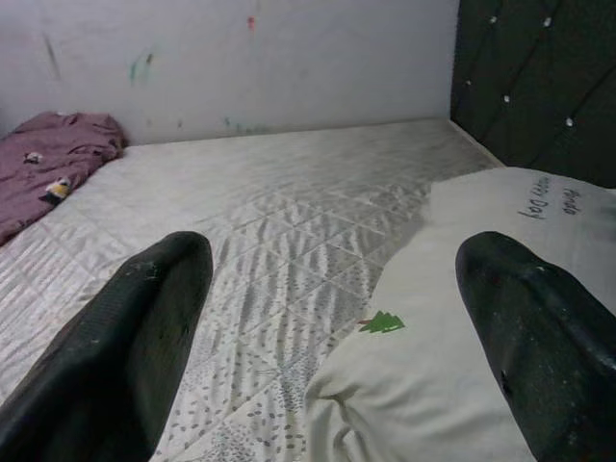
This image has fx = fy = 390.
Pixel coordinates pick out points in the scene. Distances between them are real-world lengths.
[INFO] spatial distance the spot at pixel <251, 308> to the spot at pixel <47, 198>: 0.793 m.
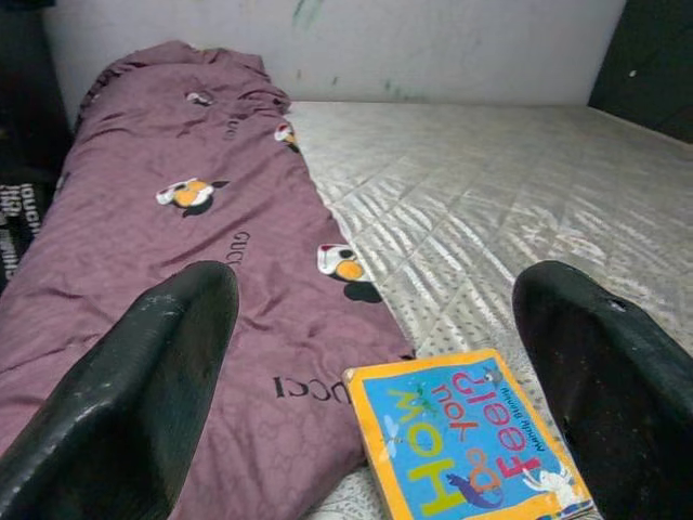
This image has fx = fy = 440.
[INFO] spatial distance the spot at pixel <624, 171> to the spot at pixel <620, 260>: 0.510 m.
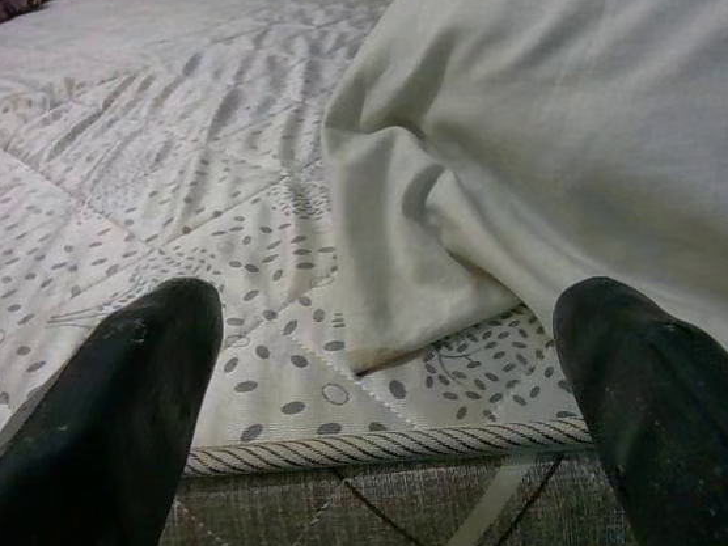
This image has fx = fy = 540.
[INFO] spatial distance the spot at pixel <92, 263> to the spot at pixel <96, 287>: 0.026 m.
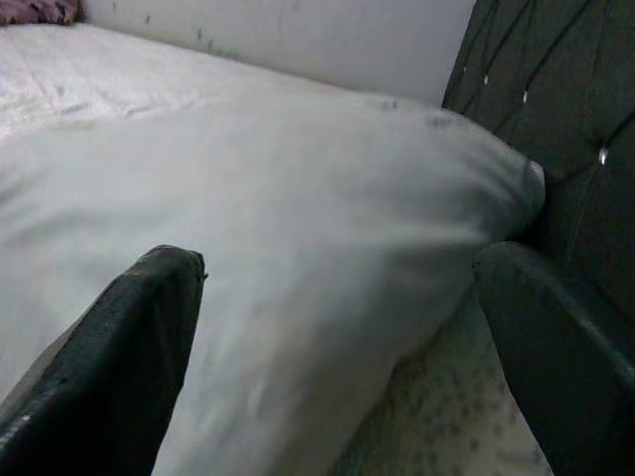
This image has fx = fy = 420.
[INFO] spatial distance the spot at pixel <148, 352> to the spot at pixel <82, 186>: 0.209 m.
